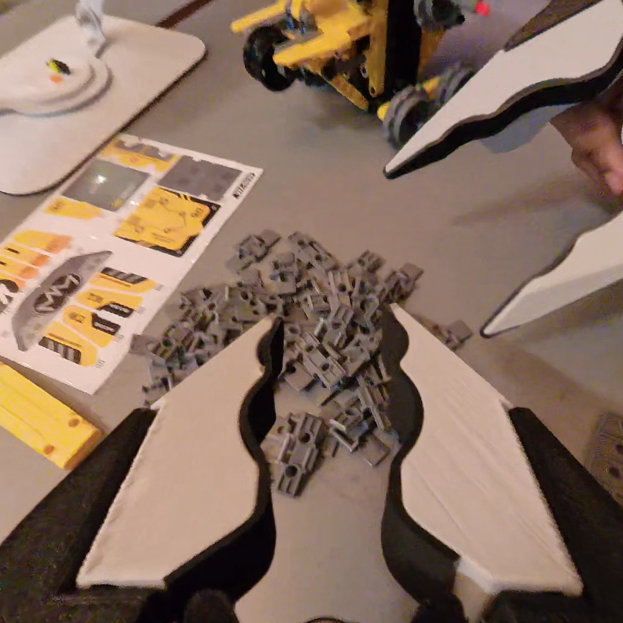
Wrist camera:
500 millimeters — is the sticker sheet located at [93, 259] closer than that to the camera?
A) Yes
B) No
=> A
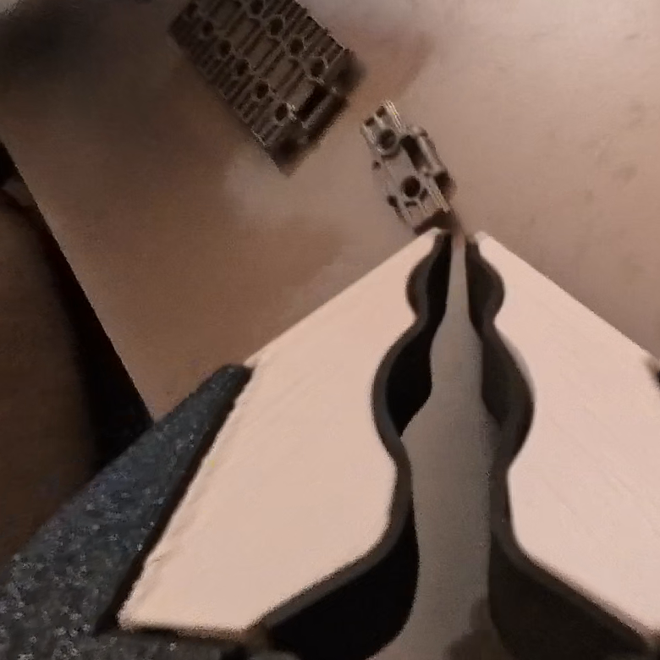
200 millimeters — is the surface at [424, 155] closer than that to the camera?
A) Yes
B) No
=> A
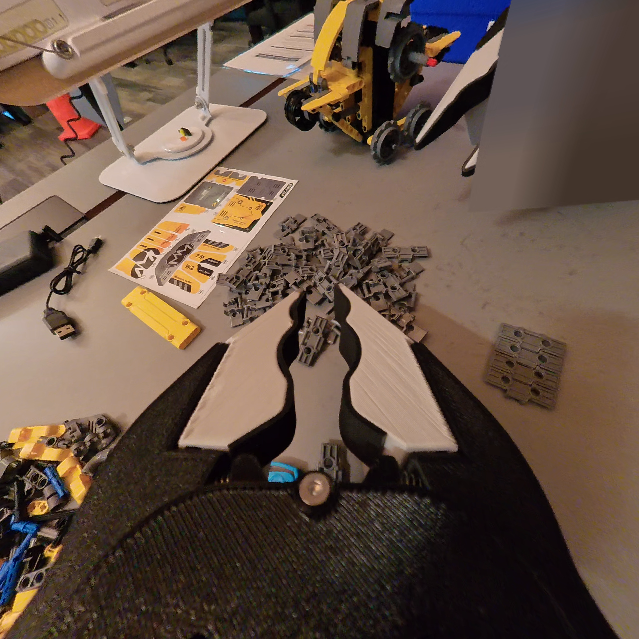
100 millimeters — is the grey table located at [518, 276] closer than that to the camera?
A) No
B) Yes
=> A
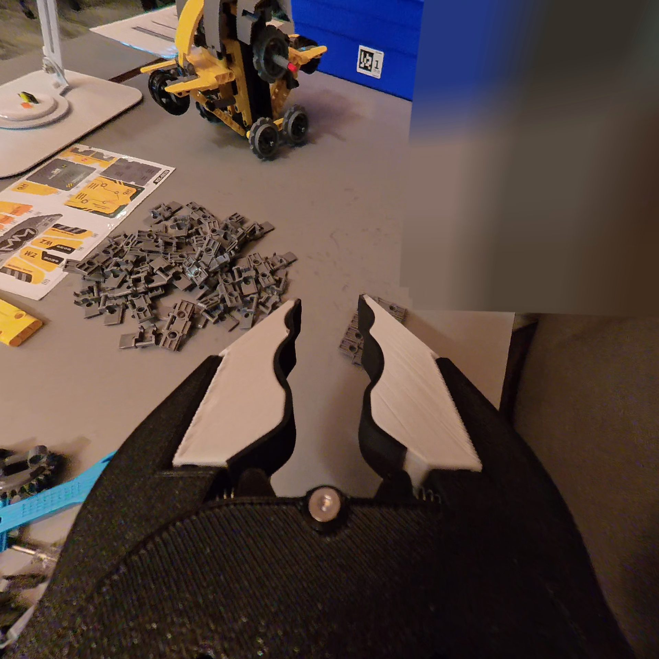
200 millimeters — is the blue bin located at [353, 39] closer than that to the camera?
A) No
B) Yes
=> A
